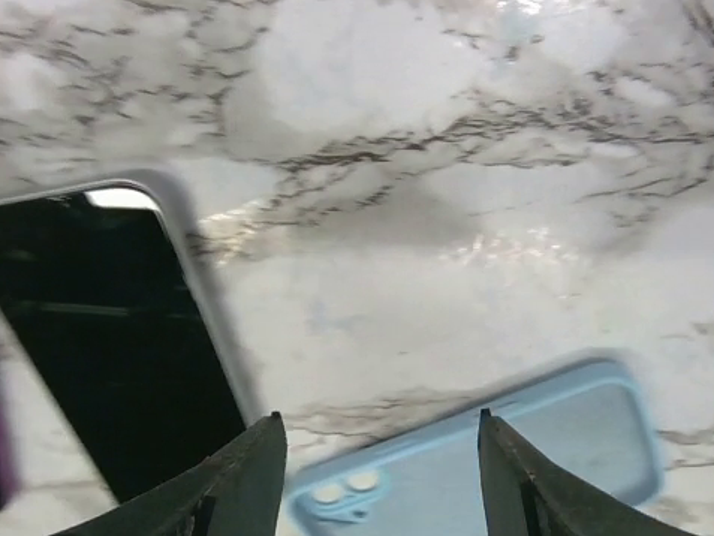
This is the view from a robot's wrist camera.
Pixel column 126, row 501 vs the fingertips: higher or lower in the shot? lower
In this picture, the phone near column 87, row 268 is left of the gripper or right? left
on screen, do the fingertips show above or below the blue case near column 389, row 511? above
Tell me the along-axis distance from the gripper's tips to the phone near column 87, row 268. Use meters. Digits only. 0.065
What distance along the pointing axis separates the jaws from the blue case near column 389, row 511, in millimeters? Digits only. 34
